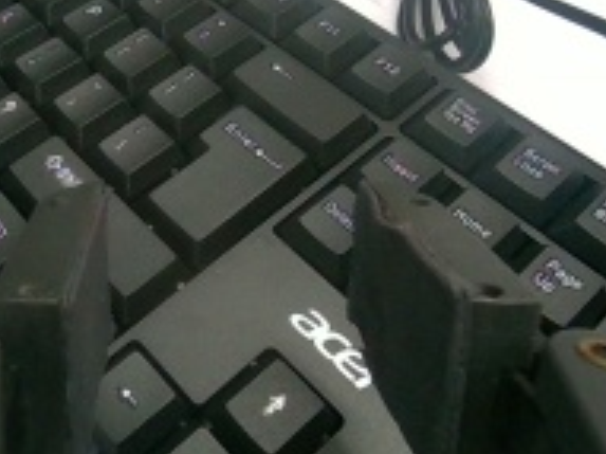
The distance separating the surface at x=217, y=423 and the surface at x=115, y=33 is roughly 0.105 m.
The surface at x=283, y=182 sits 0.154 m from the camera.
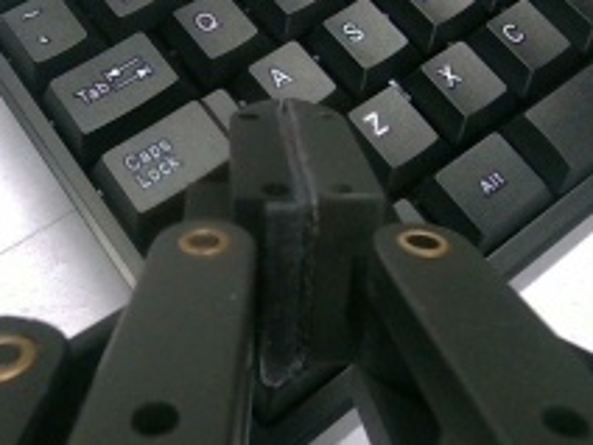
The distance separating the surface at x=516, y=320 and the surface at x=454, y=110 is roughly 0.065 m.
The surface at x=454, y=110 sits 0.121 m from the camera.
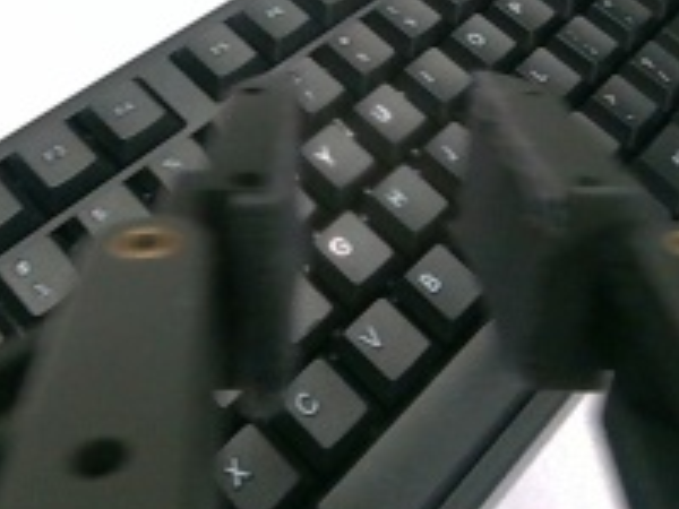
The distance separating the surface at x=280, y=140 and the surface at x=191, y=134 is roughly 0.082 m.
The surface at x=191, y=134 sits 0.170 m from the camera.
